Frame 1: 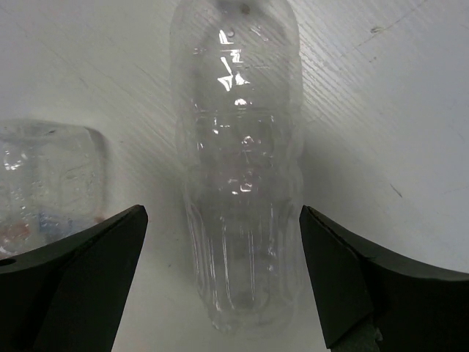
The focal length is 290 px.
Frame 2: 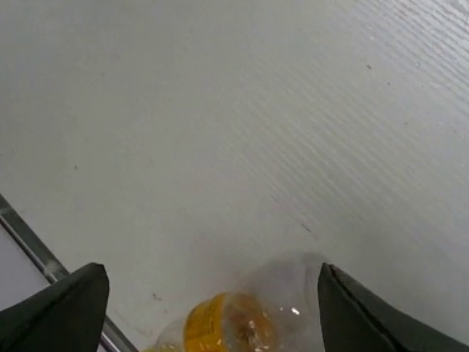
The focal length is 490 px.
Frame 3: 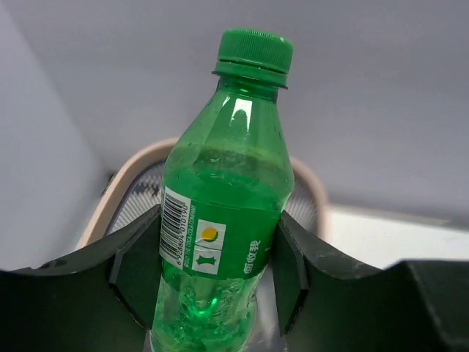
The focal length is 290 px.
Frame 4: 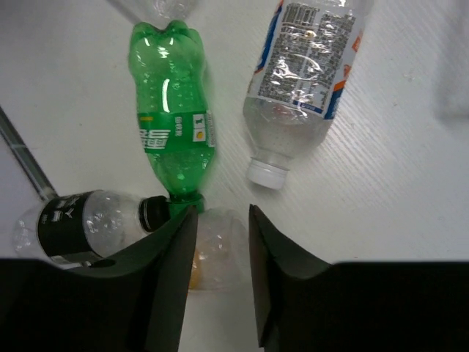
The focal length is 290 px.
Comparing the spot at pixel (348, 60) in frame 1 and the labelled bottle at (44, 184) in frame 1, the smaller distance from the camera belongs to the spot at pixel (348, 60) in frame 1.
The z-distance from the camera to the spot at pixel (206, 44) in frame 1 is 6.7in.
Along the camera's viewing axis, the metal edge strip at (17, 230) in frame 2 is 14.9in out.
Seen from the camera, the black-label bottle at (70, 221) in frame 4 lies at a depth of 9.2in.
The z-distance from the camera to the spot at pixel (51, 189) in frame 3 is 23.3in.
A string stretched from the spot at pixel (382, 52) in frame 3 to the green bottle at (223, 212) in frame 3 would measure 15.9in.
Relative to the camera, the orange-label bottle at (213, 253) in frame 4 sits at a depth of 8.6in.
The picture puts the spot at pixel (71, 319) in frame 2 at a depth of 4.4in.
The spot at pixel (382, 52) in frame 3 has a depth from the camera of 15.4in.
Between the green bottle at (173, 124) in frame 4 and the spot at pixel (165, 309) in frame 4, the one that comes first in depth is the spot at pixel (165, 309) in frame 4.
